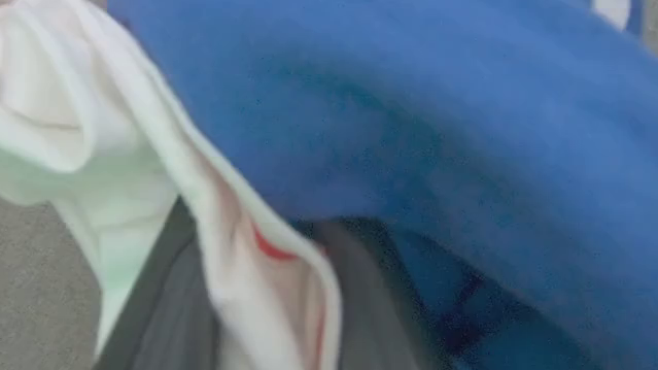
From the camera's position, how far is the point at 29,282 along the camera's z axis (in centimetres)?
23.4

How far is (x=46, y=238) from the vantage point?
0.235 metres

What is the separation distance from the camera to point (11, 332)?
0.233 meters

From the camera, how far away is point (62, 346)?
9.03 inches
